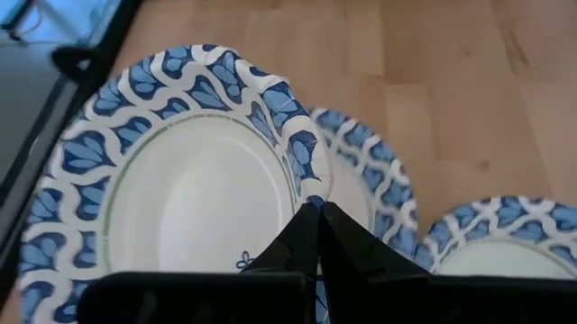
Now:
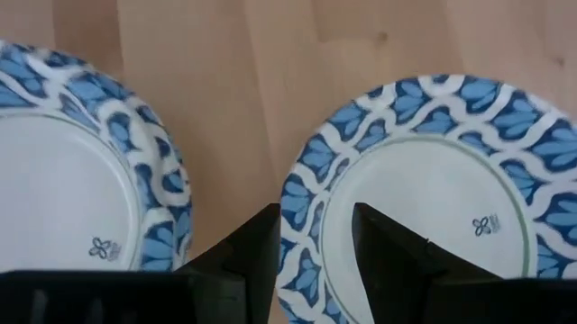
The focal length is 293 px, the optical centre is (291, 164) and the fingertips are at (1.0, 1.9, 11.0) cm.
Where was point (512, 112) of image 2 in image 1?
out of view
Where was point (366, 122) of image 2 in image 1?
[476, 220]
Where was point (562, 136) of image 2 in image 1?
out of view
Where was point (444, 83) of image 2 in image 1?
[539, 205]
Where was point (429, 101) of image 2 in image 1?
[526, 214]
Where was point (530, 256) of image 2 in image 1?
out of view
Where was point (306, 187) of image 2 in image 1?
[431, 252]
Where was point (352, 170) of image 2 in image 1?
[458, 254]
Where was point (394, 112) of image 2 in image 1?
[497, 217]
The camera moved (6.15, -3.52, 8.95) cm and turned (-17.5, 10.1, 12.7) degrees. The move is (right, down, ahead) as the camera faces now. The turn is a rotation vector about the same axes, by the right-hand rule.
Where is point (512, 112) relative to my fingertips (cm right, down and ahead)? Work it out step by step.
Same point in image 1: out of view, so can't triangulate
Depth ≈ 16.0 cm
Right of the camera ≈ 12.3 cm
Down from the camera ≈ -2.9 cm
From the fingertips = (right, down, depth) − fingertips = (12.3, -2.9, 16.0) − (1.0, 1.9, 11.0) = (11.3, -4.8, 5.0) cm
Between the fingers? no
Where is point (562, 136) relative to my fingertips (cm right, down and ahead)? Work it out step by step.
Same point in image 1: out of view, so can't triangulate
Depth ≈ 15.8 cm
Right of the camera ≈ 14.8 cm
Down from the camera ≈ -1.6 cm
From the fingertips = (right, down, depth) − fingertips = (14.8, -1.6, 15.8) − (1.0, 1.9, 11.0) = (13.8, -3.5, 4.8) cm
Between the fingers? no
